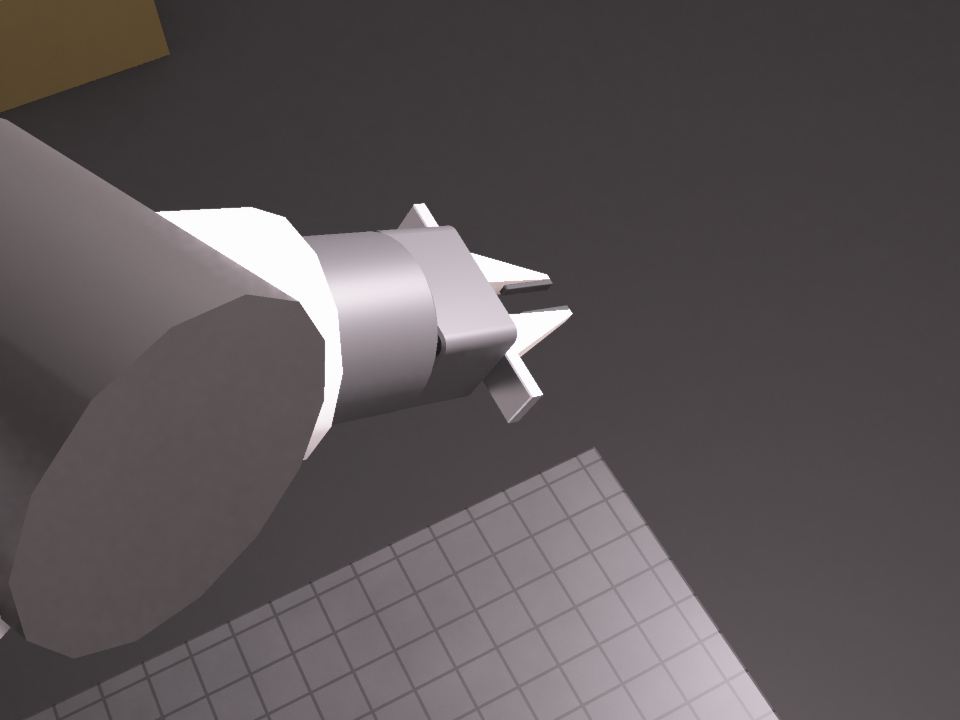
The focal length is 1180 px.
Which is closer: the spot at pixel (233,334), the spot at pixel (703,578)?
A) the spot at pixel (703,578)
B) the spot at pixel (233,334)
B)
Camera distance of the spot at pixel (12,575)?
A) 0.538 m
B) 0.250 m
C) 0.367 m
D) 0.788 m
B)
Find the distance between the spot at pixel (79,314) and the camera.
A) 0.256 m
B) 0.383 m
A)
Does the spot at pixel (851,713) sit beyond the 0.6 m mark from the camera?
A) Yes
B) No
A)
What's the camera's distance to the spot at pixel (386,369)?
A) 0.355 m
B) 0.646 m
A)
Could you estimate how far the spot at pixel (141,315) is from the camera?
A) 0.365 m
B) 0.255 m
B)
